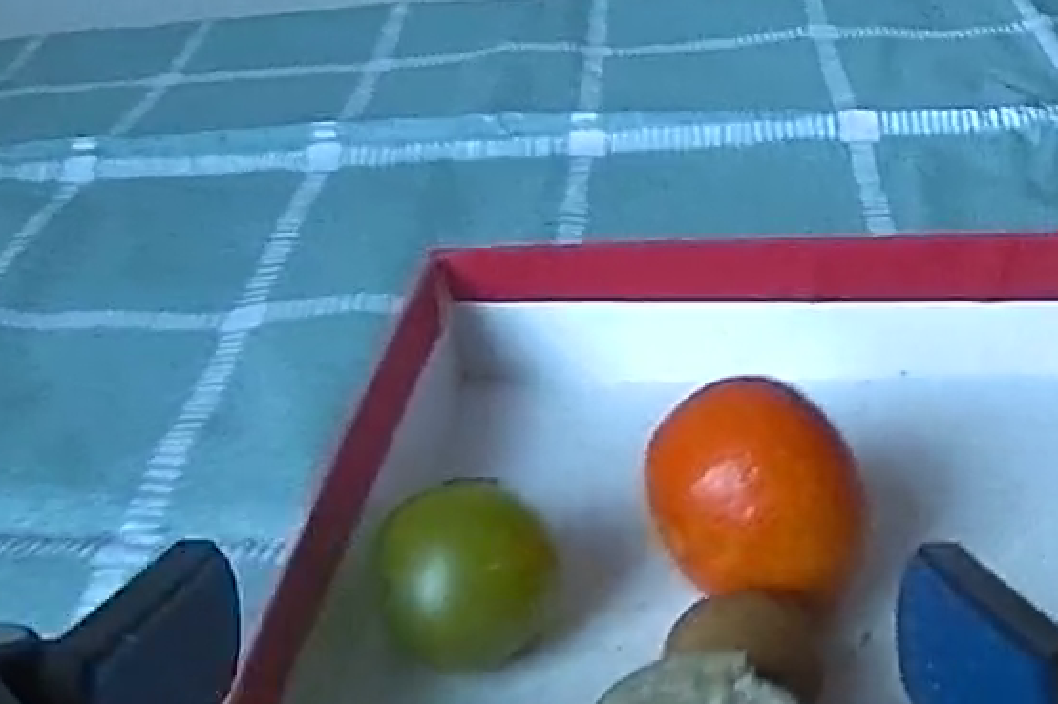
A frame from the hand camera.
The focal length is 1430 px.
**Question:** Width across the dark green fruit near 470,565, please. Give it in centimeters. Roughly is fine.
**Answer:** I'd put it at 3 cm.

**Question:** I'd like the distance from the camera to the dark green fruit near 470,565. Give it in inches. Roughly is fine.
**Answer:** About 9 in.

